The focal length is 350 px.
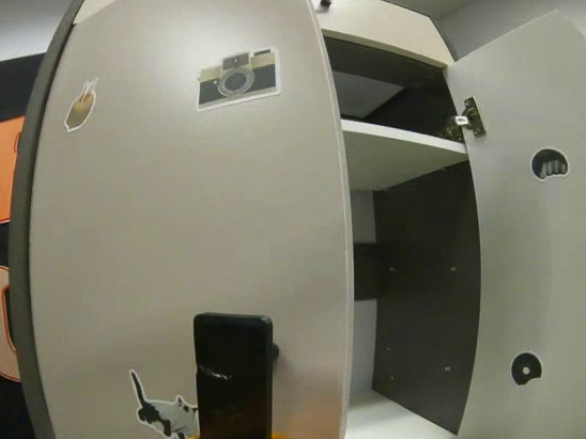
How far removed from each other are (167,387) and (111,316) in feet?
0.212

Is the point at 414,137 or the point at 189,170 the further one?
the point at 414,137

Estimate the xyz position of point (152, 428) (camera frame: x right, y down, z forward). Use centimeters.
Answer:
(-8.5, 15.0, 16.5)

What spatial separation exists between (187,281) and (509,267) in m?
0.352

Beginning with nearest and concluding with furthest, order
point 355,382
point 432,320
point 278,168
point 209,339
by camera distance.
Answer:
point 209,339 < point 278,168 < point 432,320 < point 355,382

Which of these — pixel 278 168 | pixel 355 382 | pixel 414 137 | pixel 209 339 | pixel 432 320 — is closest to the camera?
pixel 209 339

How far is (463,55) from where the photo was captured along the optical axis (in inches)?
15.68

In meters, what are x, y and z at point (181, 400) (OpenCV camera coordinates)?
(-0.062, 0.118, 0.164)

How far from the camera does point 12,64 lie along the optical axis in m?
0.601

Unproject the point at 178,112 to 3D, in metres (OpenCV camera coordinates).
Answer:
(-0.072, -0.084, 0.210)

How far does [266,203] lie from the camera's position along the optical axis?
0.184 m

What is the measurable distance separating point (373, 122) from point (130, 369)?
2.031 ft

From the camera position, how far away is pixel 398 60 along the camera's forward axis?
437 mm

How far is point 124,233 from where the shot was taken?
199 millimetres

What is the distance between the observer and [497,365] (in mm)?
327

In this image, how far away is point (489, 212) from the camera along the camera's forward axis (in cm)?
37.7

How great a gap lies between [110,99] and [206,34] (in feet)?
0.311

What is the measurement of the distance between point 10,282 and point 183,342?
0.176m

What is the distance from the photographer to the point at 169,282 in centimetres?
18.4

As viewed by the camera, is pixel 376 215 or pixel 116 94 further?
pixel 376 215

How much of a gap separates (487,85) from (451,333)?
0.383 meters

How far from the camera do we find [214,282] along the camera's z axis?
0.178 m

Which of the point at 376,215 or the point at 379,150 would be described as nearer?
the point at 379,150
